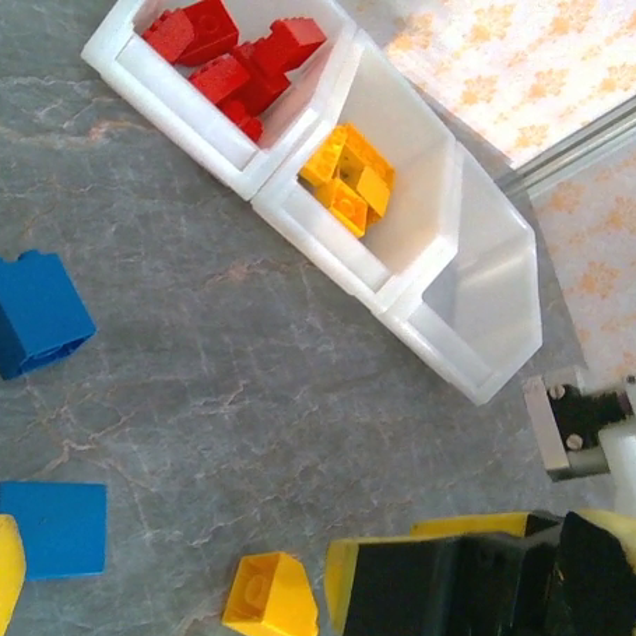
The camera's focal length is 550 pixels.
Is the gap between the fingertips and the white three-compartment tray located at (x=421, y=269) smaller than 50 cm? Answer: yes
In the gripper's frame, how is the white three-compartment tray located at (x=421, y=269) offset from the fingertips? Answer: 9.1 cm to the right, 4.9 cm down, 28.8 cm forward
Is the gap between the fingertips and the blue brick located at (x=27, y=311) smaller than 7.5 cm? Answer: no
